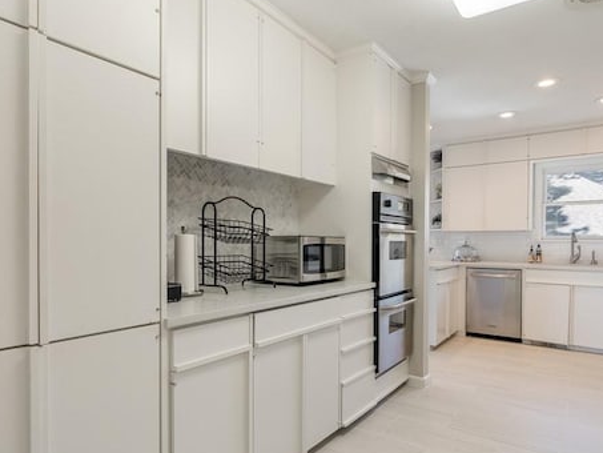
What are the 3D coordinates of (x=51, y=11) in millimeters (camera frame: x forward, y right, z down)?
(1161, -701, -601)

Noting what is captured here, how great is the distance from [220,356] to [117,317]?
0.46 meters

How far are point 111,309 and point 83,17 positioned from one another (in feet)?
2.91

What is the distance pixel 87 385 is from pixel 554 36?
3142mm

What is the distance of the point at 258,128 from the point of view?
87.8 inches

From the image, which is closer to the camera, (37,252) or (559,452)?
(37,252)

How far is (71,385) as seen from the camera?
1.16 m

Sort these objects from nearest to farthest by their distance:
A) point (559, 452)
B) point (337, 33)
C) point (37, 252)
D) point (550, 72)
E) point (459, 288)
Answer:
point (37, 252), point (559, 452), point (337, 33), point (550, 72), point (459, 288)

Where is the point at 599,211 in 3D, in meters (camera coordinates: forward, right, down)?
(4.53, 3.49, -0.17)

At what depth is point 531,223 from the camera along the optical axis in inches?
184

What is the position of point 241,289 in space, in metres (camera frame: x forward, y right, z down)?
(2.23, -0.34, 0.36)

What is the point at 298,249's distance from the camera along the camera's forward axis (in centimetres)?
231

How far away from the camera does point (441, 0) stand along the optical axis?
2.20 metres

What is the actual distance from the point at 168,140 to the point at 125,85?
433 mm

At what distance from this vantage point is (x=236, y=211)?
2.54 m

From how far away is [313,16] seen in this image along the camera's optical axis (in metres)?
2.41

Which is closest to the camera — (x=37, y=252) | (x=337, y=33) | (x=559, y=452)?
(x=37, y=252)

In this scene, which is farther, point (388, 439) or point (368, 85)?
point (368, 85)

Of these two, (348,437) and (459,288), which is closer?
(348,437)

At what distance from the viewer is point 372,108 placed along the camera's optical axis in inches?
108

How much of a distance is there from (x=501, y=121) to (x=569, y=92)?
887 millimetres

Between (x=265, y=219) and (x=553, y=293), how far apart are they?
3499 mm

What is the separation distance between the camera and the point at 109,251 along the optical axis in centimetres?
127
